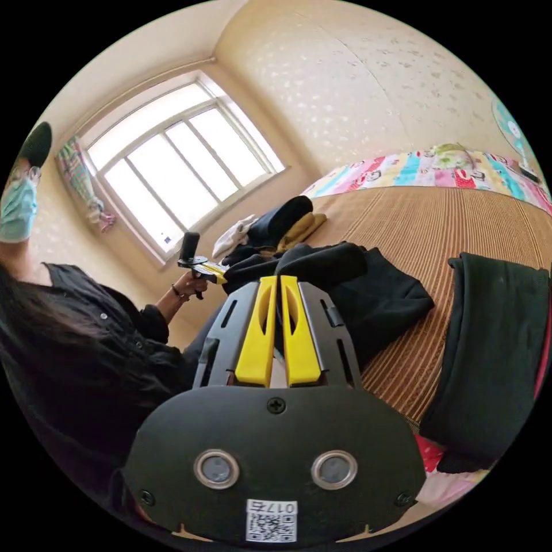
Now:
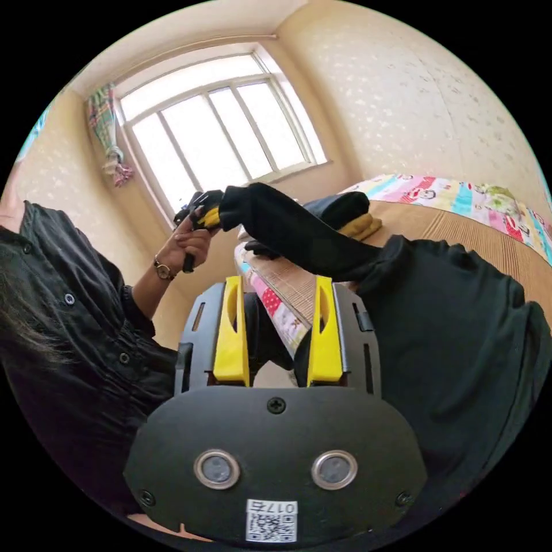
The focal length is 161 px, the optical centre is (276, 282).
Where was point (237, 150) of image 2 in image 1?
[202, 179]
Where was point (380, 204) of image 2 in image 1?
[330, 199]
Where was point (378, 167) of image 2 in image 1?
[332, 161]
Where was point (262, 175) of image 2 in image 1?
[229, 195]
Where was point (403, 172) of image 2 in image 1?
[355, 160]
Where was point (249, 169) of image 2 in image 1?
[216, 193]
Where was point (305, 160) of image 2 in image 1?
[266, 172]
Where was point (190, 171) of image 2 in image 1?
[165, 206]
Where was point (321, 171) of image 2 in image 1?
[282, 178]
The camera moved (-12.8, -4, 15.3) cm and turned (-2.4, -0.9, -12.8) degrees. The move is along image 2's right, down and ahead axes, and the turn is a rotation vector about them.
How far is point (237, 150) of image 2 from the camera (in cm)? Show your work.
Same point in image 1: (202, 179)
Lens distortion: too large to triangulate
Depth by eye: about 130.7 cm
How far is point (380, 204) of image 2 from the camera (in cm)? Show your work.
Same point in image 1: (330, 199)
Lens distortion: too large to triangulate
Depth by eye: about 76.9 cm
